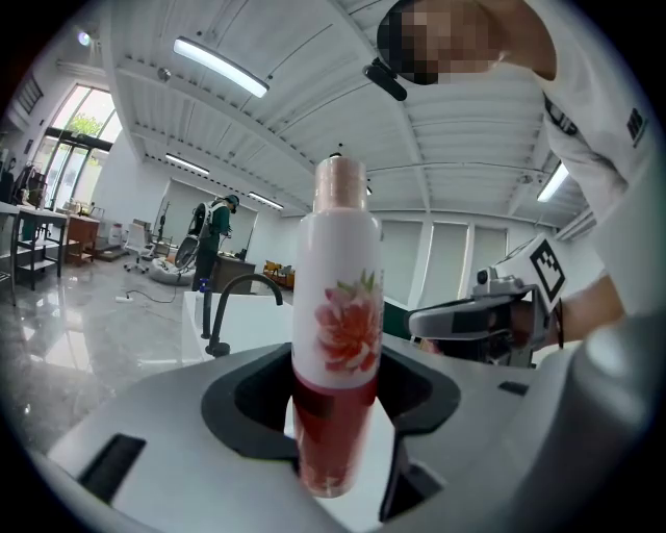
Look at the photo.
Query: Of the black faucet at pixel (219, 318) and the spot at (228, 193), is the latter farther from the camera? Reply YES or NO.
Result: YES
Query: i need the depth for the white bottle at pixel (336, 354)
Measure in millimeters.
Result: 68 millimeters or so.
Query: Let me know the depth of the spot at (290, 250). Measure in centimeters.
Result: Around 535.7 centimeters.
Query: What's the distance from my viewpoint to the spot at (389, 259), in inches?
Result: Roughly 158.8 inches from the viewpoint.
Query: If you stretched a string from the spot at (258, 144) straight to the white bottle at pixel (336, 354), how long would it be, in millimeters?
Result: 3843 millimeters or so.
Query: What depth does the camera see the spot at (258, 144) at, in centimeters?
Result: The camera is 252.9 centimeters from the spot at (258, 144).
